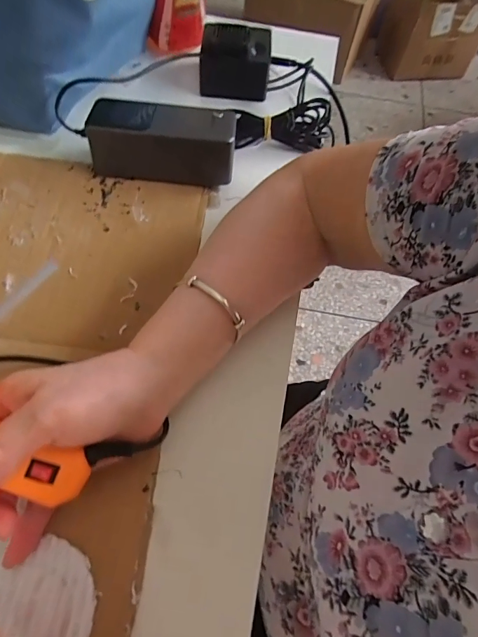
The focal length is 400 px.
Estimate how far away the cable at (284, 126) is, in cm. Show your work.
Endpoints: (235, 136), (330, 122)
Physical size ≈ 9.9 cm
Apparent size = √((330 - 235)² + (136 - 122)²) = 96 px
Distance from the camera = focal length · physical size / apparent size = 400 · 9.9 / 96 = 41.2 cm
